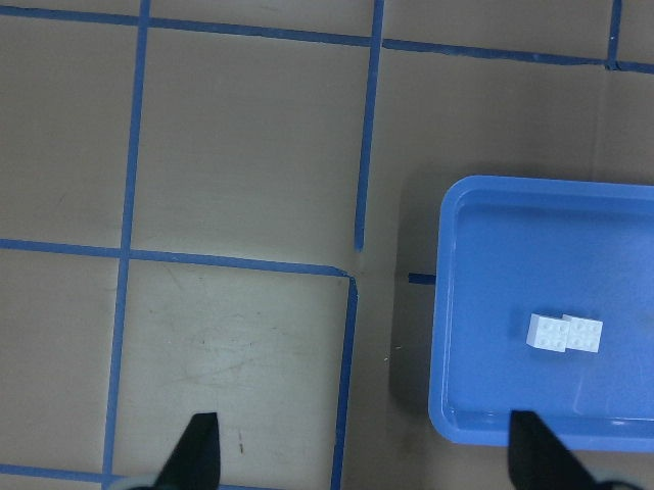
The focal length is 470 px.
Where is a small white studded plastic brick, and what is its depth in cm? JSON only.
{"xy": [548, 332], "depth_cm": 47.8}
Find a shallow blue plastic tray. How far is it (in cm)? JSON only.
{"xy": [529, 245], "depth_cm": 49.5}
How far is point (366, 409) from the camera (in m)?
0.501
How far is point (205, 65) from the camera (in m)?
0.492
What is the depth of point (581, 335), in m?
0.477
